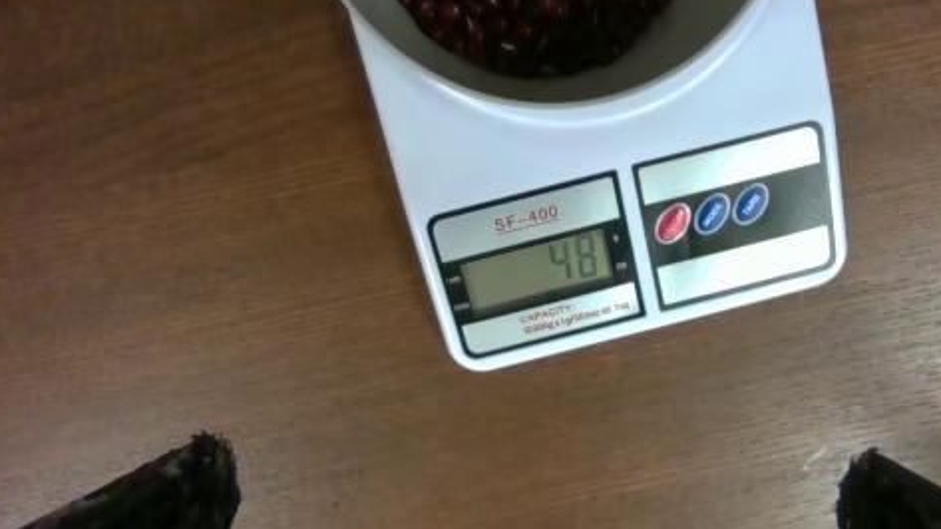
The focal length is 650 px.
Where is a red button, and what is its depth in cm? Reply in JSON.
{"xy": [675, 221], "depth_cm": 23.1}
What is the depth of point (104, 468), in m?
0.252
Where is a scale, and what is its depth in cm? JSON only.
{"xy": [625, 213], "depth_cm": 22.8}
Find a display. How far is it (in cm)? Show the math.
Pixel: (560, 265)
Endpoints: (468, 289), (607, 253)
Span in the image = sqrt((607 - 468)^2 + (289 - 253)^2) = 144 px
Real span ≈ 5.1 cm
Depth = focal length * real span / span in the image = 650 * 5.1 / 144 = 23.0 cm
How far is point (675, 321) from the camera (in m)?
0.241
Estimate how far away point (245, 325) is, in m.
0.247
